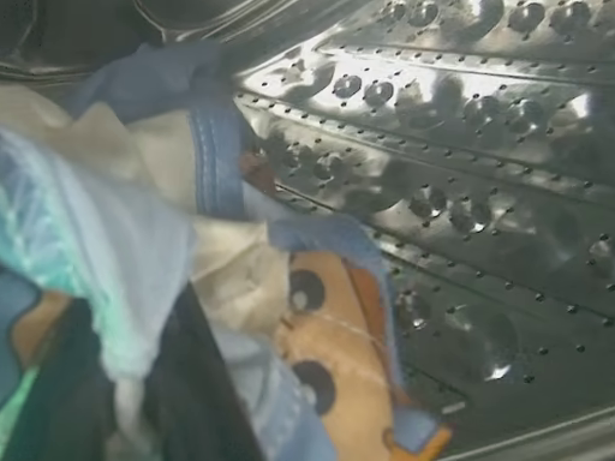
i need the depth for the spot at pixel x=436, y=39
About 280 millimetres.
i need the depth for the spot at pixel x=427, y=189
About 257 millimetres.
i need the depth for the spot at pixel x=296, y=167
About 284 millimetres.
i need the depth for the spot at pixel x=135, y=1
About 290 millimetres.
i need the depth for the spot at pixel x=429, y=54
About 279 millimetres.
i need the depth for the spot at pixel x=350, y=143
About 278 millimetres.
